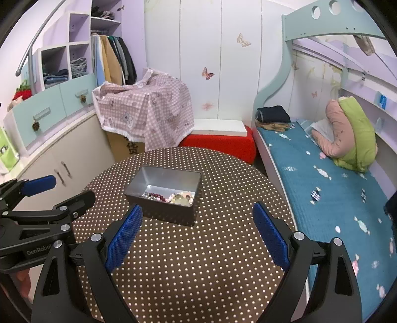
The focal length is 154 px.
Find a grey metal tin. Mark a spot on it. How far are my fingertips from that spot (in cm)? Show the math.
Where the fingertips would meet: pixel (197, 207), depth ≈ 12.9 cm
Grey metal tin: pixel (134, 183), depth ≈ 32.3 cm
Forward = object depth - fingertip depth = 32.3 - 12.9 = 19.4 cm
Right of the fingertips ≈ -14.0 cm
Down from the fingertips ≈ 0.6 cm
Total distance = sqrt(forward^2 + right^2 + down^2) = sqrt(19.4^2 + (-14.0)^2 + 0.6^2) = 23.9 cm
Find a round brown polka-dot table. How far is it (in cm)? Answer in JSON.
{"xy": [199, 261], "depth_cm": 23.9}
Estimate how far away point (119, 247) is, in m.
0.07
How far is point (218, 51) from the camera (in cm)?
119.9
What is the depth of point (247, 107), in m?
1.53
